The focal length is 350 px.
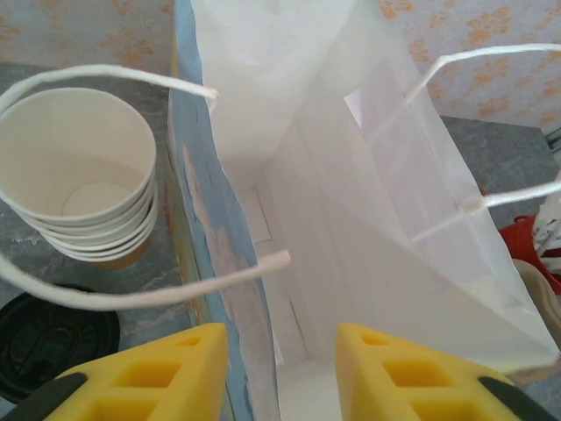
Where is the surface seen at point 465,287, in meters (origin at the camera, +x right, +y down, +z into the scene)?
(0.092, 0.037, 0.167)

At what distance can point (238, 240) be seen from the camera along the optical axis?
12.5cm

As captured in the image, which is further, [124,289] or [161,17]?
[161,17]

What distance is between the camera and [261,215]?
40.8 cm

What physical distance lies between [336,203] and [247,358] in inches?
5.88

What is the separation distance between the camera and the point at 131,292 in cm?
34.4

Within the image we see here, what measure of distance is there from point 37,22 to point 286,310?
0.413m

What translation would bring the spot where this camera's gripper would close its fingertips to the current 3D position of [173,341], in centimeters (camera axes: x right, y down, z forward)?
(-2.5, -0.5, -1.5)

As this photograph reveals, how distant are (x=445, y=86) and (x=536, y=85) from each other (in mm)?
154

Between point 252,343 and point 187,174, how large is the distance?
0.091 m

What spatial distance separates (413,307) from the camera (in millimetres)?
202

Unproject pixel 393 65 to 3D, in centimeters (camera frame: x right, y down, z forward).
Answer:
(6.5, -8.1, 19.0)

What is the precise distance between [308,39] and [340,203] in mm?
114

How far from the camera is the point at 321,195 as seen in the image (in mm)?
283

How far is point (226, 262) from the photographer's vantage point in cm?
14.5

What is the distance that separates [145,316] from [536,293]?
1.287 feet

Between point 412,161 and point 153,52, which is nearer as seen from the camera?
point 412,161

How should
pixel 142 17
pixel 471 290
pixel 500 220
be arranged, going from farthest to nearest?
pixel 500 220, pixel 142 17, pixel 471 290

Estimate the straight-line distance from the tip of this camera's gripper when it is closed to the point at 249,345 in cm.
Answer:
4.9

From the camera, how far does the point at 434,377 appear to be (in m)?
0.070

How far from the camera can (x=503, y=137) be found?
0.613 metres

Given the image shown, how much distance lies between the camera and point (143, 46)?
1.349 feet

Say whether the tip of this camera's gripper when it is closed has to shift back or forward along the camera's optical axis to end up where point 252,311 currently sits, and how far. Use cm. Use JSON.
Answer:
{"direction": "forward", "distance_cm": 3.2}

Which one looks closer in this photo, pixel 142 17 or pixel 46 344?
pixel 46 344

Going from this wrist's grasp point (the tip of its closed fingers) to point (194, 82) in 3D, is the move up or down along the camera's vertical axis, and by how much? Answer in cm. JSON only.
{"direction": "up", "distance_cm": 8.7}

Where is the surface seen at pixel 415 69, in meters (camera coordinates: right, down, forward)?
(0.074, -0.075, 0.181)

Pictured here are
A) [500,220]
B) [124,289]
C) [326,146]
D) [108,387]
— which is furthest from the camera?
[500,220]
